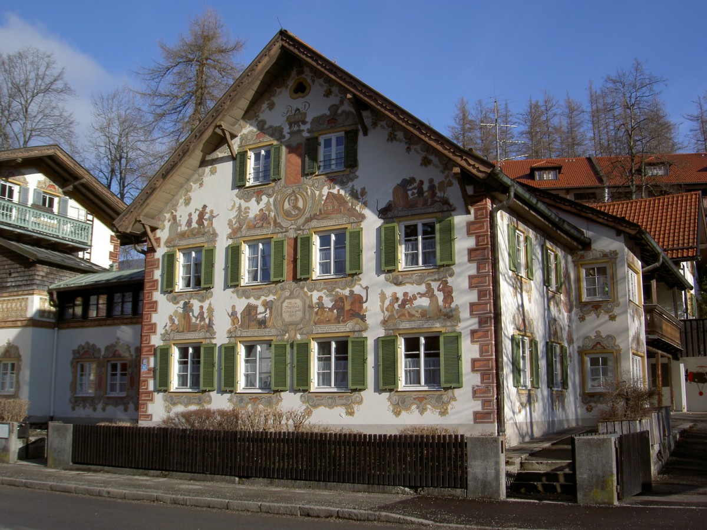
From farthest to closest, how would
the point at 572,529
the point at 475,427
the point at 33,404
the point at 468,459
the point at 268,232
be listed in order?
1. the point at 33,404
2. the point at 268,232
3. the point at 475,427
4. the point at 468,459
5. the point at 572,529

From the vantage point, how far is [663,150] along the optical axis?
202ft

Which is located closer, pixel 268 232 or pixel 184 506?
pixel 184 506

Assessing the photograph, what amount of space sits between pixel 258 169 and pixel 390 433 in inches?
341

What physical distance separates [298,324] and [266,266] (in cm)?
212

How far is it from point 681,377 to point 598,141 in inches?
1666

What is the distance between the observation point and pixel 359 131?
2091cm

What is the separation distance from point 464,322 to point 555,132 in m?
61.9

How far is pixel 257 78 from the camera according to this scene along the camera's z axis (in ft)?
72.6

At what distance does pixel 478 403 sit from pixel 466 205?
4.80 metres

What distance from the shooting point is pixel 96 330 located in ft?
90.4

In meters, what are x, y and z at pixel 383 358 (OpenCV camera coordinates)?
(0.74, 2.35, 19.34)

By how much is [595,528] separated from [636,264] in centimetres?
1822

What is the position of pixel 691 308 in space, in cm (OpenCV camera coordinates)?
(1803, 234, 4125)

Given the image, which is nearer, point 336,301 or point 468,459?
point 468,459

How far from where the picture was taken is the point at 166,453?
55.0 ft

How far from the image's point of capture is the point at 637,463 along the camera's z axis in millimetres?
13438

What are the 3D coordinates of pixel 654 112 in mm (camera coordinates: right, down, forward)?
(20332, -10335, 52344)

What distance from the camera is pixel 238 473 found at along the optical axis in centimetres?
1570

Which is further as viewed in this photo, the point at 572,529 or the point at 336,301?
the point at 336,301

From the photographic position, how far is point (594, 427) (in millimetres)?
22938

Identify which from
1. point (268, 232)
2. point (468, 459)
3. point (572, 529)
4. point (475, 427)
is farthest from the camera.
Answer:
point (268, 232)

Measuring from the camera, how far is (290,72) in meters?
22.5
